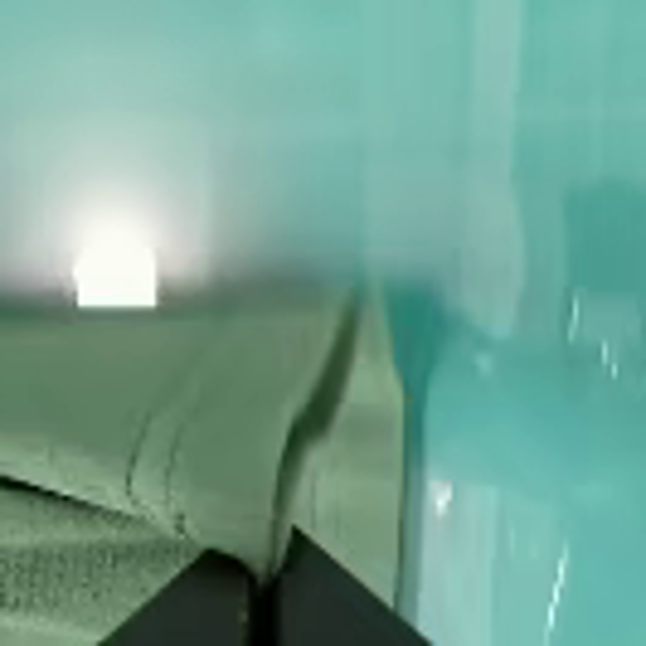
(1) Determine whether pixel (337, 536) is positioned farther from the camera than pixel (182, 595). (Y/N)
Solution: Y
(2) Seen from the camera, which is farther off, pixel (376, 570) or pixel (264, 638)?
Solution: Pixel (376, 570), it's more distant.
(3) Find the real distance, not the image one, between pixel (182, 595) and pixel (337, 536).
Solution: That's roughly 15.1 cm.
(4) how far away is pixel (376, 570) from pixel (264, 638)
Solution: It comes to 15.9 cm.
